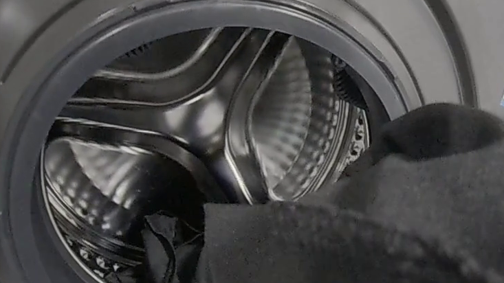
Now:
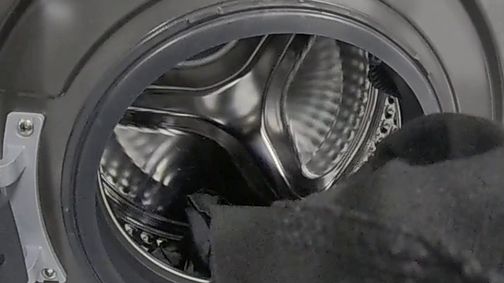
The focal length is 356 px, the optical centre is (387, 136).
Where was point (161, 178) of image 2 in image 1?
[121, 200]
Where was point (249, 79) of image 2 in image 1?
[213, 96]
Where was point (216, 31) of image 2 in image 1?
[165, 20]
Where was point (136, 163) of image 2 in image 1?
[96, 185]
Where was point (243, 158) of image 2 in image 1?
[207, 180]
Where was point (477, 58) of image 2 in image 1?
[447, 65]
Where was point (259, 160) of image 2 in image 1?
[223, 183]
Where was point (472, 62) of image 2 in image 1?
[441, 69]
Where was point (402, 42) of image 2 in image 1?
[367, 43]
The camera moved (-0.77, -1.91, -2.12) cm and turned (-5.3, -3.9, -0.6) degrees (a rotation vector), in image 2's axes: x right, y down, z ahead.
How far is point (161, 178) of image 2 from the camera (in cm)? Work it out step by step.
In image 1: (121, 200)
Lens distortion: too large to triangulate
Estimated depth ≈ 48.8 cm
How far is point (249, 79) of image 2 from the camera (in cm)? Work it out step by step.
In image 1: (213, 96)
Lens distortion: too large to triangulate
Estimated depth ≈ 48.6 cm
